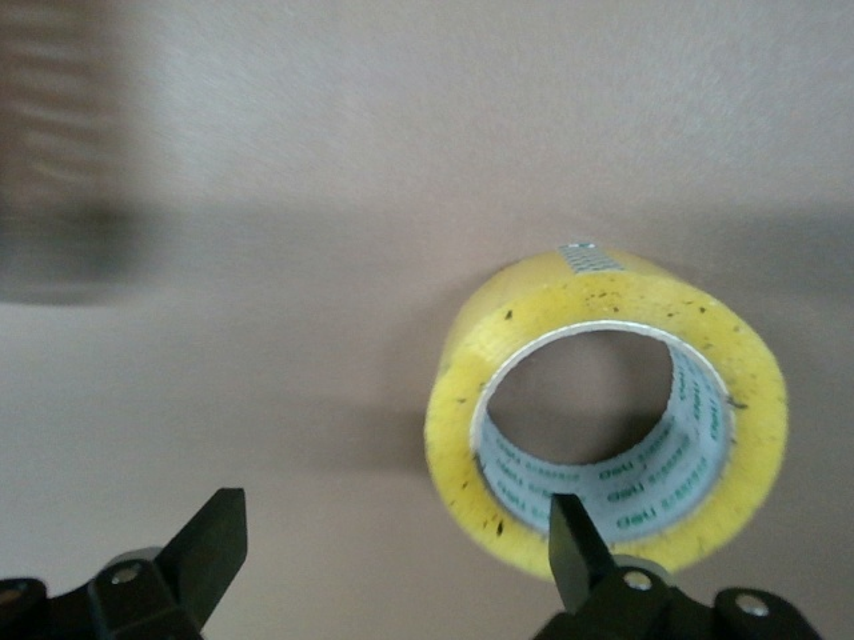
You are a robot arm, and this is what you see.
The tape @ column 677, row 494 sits 9 centimeters from the gripper's fingertips.
